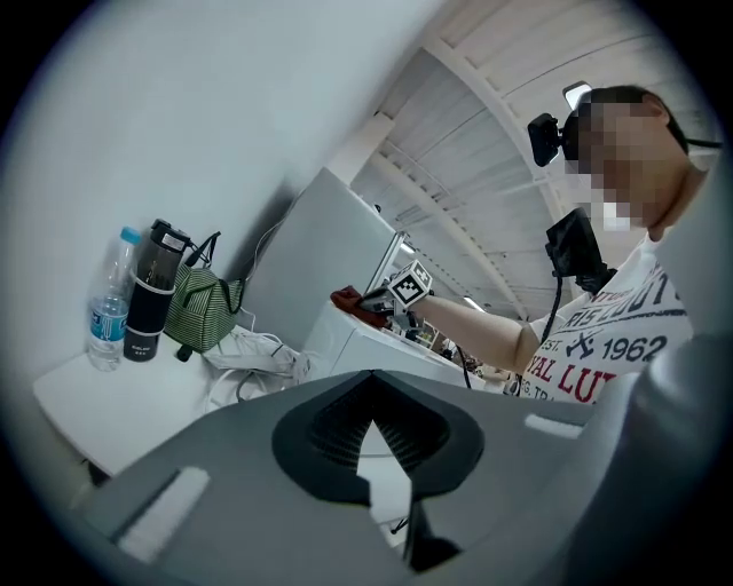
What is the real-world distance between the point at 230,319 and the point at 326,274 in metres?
0.420

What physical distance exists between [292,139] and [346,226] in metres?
0.413

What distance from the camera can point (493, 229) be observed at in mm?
2133

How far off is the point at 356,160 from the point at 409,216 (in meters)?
1.891

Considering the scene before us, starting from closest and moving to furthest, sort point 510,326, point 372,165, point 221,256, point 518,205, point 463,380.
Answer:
point 510,326
point 463,380
point 221,256
point 518,205
point 372,165

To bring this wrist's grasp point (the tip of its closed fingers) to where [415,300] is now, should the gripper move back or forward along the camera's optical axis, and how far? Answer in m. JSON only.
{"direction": "forward", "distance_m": 0.257}

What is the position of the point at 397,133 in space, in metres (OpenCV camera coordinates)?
(0.343, -1.754, 1.520)

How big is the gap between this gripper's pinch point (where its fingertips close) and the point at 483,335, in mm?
321

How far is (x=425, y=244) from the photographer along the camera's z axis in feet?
11.589

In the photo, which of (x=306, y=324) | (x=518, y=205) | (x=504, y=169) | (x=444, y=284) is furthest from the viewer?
(x=444, y=284)

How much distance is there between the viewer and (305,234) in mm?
658

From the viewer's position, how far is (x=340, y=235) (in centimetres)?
74.1

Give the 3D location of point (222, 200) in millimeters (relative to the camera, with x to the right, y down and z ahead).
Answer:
(-384, -237, 349)

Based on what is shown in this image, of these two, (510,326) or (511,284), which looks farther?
(511,284)

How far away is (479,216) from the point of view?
2090 mm

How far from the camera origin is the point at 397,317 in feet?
1.349

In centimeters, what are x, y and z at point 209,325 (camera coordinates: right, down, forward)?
(-37.3, 8.4, 31.9)

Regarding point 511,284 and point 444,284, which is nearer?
point 511,284

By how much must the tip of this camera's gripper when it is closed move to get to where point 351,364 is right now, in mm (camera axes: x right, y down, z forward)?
(-33, 61, 141)

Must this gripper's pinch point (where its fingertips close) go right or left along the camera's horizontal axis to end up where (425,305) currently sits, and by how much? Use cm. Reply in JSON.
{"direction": "right", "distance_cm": 12.4}

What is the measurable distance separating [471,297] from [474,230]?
2.099m

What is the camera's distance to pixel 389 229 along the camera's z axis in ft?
2.889

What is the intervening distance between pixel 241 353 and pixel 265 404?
1.622ft

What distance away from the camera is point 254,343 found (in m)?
0.505

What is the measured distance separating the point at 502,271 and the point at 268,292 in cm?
381.6

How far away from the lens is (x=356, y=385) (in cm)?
8.9

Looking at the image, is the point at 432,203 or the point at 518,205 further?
the point at 432,203
